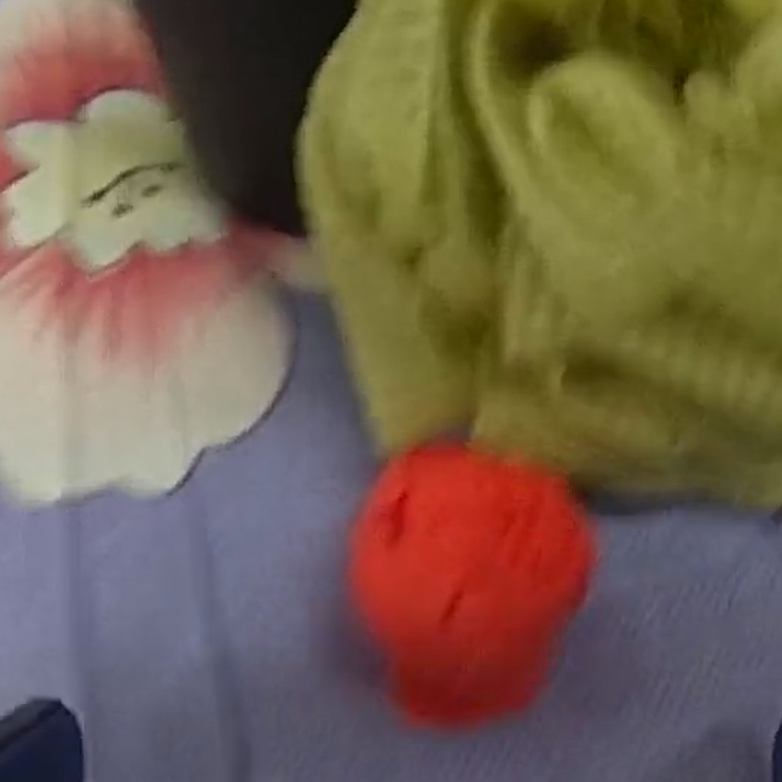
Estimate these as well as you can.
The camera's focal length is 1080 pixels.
Question: From the camera, how far is the red knitted ball in inches? A rough figure will do.
Answer: 6

Question: Is the breadth of the red knitted ball smaller than 3 in?
Answer: yes

